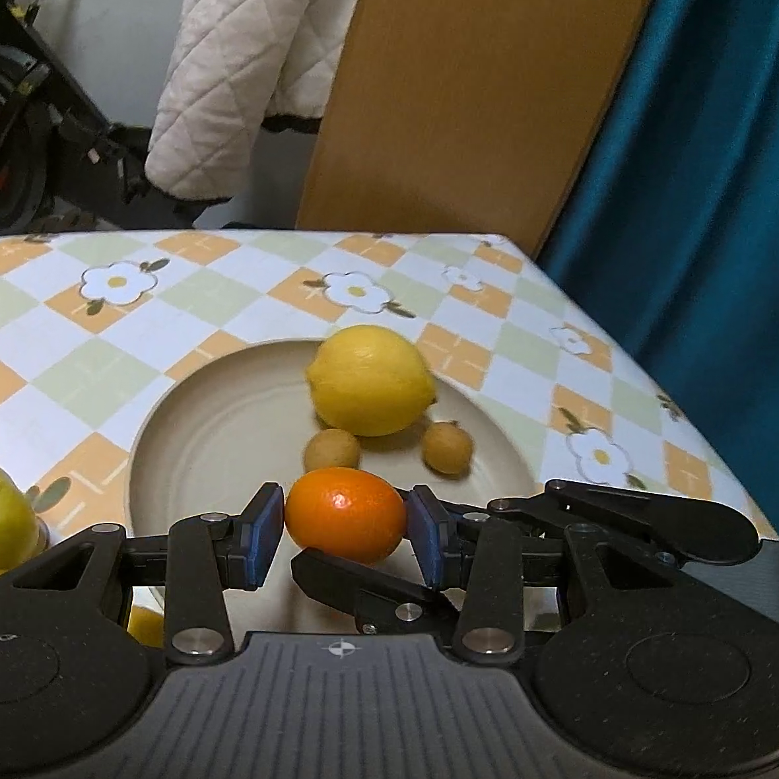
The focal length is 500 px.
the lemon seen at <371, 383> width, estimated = 2.3 inches
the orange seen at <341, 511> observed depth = 5.8 inches
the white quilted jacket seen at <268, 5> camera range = 20.3 inches
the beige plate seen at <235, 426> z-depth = 9.6 inches
